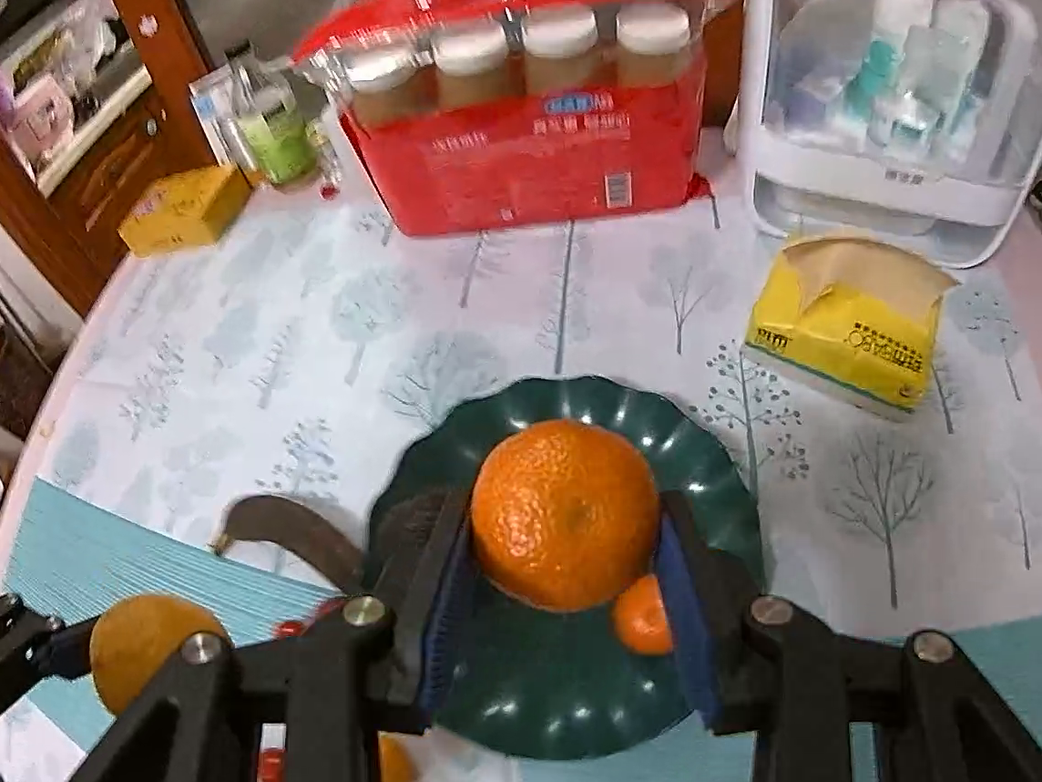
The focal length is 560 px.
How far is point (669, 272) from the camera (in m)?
0.451
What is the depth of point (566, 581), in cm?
10.4
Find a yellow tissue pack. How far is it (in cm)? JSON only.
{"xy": [843, 334], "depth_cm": 33.3}
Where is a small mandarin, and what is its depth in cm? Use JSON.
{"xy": [646, 612], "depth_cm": 27.0}
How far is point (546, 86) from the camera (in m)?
0.373
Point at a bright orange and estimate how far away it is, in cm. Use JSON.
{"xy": [565, 509], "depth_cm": 10.6}
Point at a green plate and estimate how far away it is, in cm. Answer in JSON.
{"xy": [565, 716], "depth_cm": 26.5}
